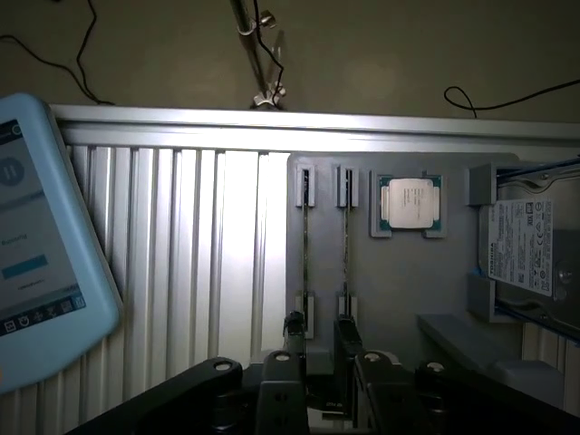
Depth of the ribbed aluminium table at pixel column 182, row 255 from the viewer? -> 32.0cm
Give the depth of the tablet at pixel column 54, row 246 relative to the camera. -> 28.2cm
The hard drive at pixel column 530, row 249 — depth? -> 23.2cm
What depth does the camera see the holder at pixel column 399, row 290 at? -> 30.7cm
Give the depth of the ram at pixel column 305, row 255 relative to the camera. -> 30.6cm
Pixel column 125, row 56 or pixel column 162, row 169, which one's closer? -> pixel column 162, row 169
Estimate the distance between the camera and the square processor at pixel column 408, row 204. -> 29.6cm
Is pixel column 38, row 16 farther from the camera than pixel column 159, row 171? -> yes
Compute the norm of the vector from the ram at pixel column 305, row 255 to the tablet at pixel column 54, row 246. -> 20.3cm
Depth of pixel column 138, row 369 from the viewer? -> 32.1cm
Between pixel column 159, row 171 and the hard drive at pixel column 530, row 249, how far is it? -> 29.6cm
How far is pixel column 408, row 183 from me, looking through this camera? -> 29.6cm
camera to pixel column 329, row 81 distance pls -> 115.4cm
